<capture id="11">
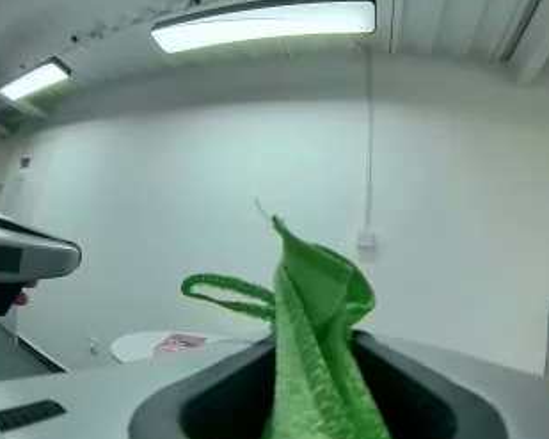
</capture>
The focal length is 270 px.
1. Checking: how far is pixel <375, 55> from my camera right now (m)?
1.452 m.
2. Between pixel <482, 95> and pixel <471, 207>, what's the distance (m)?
0.725 m.
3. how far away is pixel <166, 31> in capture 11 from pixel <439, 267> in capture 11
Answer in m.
1.784 m.
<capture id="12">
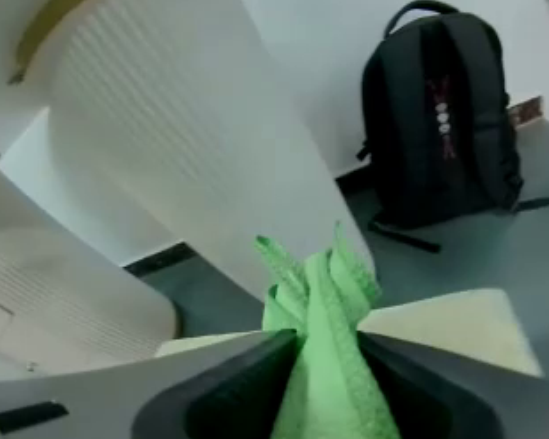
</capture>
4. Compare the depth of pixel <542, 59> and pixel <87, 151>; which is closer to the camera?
Pixel <87, 151>.
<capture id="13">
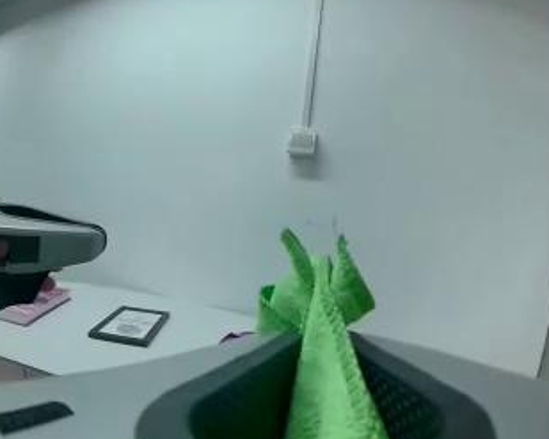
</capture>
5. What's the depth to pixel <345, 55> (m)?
0.807 m.
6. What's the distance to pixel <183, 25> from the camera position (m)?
0.946 m.
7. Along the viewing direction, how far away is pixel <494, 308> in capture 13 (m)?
0.693 m.
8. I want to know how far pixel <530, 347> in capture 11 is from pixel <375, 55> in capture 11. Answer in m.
1.884 m.
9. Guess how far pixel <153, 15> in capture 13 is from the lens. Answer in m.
0.982 m.
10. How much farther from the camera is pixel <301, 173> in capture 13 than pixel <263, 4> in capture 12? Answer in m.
0.358 m.
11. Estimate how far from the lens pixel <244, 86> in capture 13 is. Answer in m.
0.884 m.
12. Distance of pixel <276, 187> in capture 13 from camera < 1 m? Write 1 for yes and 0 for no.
1
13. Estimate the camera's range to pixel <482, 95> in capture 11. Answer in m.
1.183 m.
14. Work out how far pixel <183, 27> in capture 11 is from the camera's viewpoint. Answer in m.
1.134 m.
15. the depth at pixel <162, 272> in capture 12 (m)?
1.119 m.
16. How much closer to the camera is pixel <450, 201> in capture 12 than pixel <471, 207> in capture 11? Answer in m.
0.512 m.
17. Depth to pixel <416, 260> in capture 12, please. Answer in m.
0.607 m.
